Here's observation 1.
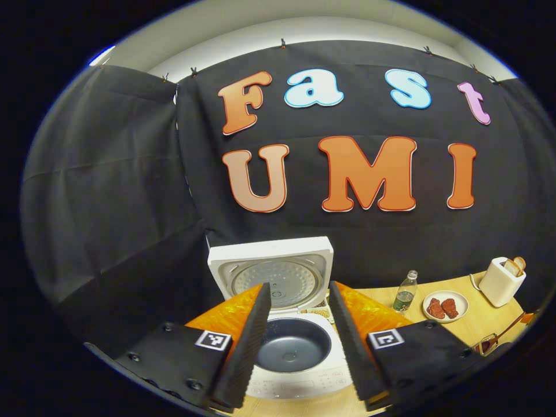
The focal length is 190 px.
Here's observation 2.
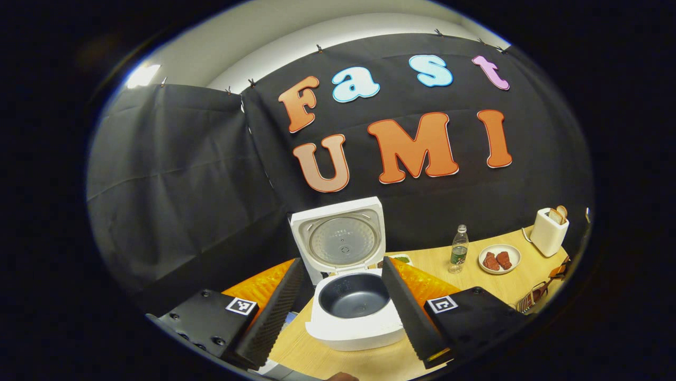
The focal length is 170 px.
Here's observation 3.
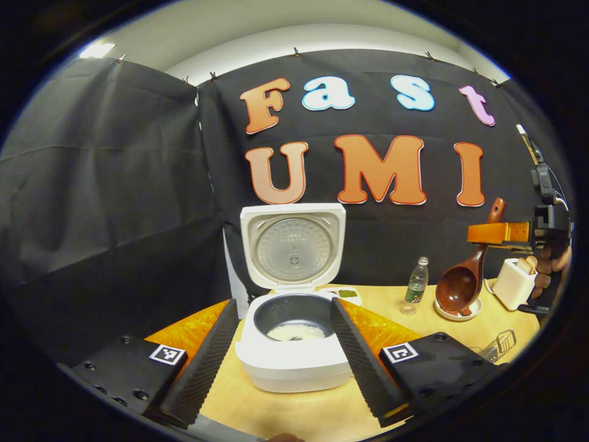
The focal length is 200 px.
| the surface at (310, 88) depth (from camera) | 27.5 inches |
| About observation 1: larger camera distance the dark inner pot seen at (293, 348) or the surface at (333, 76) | The surface at (333, 76) |
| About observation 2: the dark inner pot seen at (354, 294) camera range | 19.2 inches |
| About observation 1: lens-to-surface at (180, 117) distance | 32.6 inches |
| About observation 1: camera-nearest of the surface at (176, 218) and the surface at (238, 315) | The surface at (238, 315) |
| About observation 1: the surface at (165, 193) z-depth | 29.1 inches |
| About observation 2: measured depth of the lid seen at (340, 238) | 17.4 inches |
